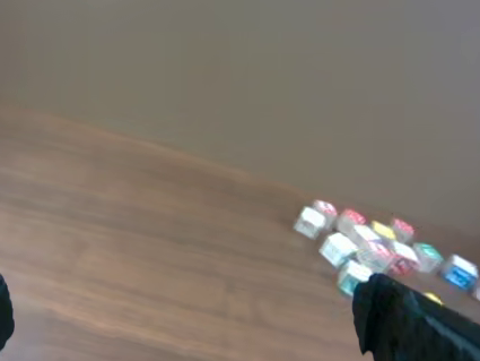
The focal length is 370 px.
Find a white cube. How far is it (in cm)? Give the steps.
Location: (339, 248)
Edges: (327, 258), (347, 238)
Span in the image = √((347 − 327)² + (258 − 238)²) = 28 px
Real span ≈ 4.0 cm
Distance = focal length × real span ÷ span in the image = 370 × 4.0 ÷ 28 = 52.9 cm
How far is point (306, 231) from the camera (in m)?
0.539
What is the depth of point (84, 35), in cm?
57.8
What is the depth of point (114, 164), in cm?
56.7
